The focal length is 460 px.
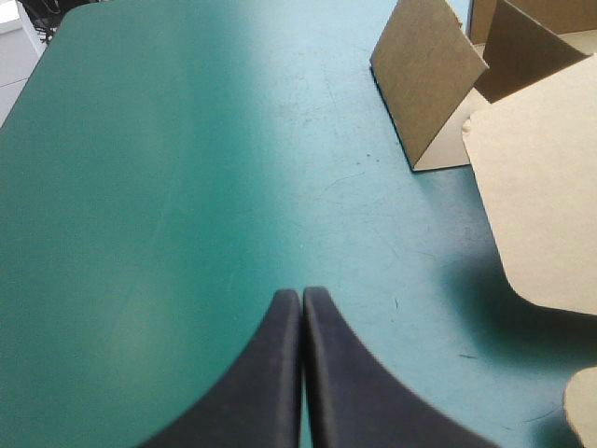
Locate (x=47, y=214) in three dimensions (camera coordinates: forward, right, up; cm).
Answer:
(34.6, -18.4, -1.0)

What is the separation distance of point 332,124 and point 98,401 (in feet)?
0.877

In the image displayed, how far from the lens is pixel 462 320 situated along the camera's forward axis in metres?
0.267

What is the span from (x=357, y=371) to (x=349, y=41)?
1.523 feet

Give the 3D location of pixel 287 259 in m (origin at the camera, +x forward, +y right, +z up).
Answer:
(0.303, -0.005, -0.038)

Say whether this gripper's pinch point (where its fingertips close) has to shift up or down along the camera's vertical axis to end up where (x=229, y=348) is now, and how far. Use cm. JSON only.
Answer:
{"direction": "down", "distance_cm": 5.3}

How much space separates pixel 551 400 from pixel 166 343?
208 mm

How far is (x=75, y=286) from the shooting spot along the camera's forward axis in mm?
300

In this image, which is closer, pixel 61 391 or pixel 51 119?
pixel 61 391

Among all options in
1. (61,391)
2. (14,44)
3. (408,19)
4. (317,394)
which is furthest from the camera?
(14,44)

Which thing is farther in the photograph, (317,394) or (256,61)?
(256,61)

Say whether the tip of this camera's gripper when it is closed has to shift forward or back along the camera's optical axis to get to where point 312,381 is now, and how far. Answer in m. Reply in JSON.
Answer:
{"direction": "back", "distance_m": 0.033}

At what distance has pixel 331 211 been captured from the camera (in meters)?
0.330

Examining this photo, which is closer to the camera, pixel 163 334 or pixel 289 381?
pixel 289 381

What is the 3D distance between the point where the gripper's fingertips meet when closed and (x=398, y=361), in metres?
0.153

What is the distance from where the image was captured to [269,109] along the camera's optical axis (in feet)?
1.375

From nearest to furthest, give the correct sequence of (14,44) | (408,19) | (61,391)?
(61,391)
(408,19)
(14,44)

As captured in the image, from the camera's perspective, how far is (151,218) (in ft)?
1.105

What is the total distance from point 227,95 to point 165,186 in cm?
12.5

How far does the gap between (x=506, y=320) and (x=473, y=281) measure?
0.029 m

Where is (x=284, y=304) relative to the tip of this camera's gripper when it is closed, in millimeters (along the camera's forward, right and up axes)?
(-15, -4, 8)

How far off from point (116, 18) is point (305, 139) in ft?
1.104

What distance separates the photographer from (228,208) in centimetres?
33.5

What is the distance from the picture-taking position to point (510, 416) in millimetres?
230

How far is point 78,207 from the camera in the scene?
1.144 ft

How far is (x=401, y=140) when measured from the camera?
0.370 meters

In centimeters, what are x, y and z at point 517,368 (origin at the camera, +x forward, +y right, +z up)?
(24.7, 11.8, -8.9)
